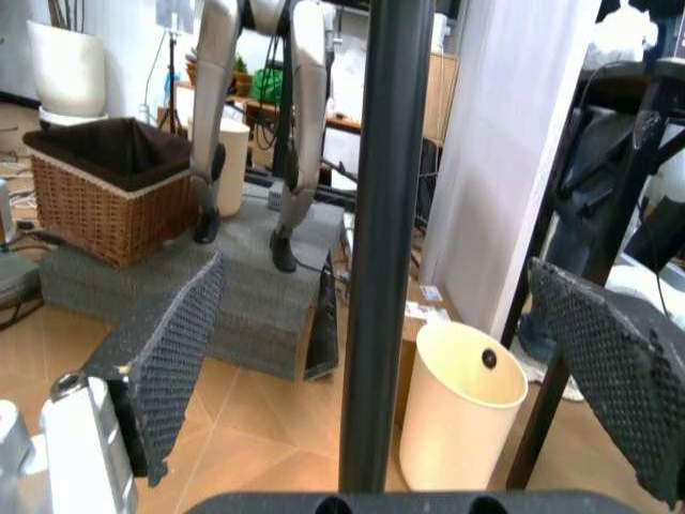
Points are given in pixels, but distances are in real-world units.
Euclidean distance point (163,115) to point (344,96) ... 125.2 centimetres
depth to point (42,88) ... 220.4 centimetres
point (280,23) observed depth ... 100.4 centimetres
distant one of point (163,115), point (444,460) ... Point (163,115)
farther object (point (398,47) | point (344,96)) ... Point (344,96)
